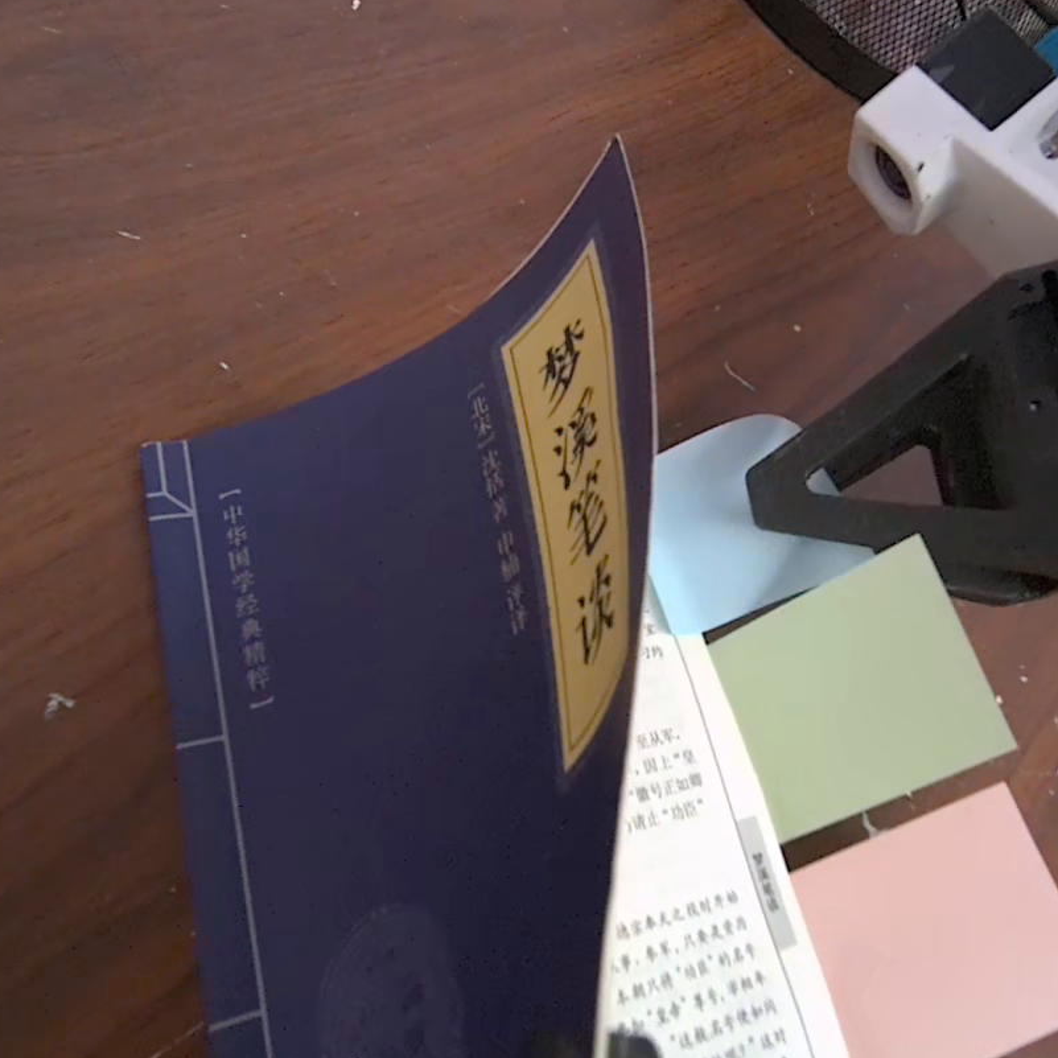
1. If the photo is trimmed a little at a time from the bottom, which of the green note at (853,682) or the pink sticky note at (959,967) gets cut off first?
The pink sticky note.
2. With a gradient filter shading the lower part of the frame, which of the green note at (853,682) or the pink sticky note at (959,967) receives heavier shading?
The pink sticky note.
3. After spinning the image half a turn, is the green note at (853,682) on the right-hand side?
No.
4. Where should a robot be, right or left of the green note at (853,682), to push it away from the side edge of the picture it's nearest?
Right.
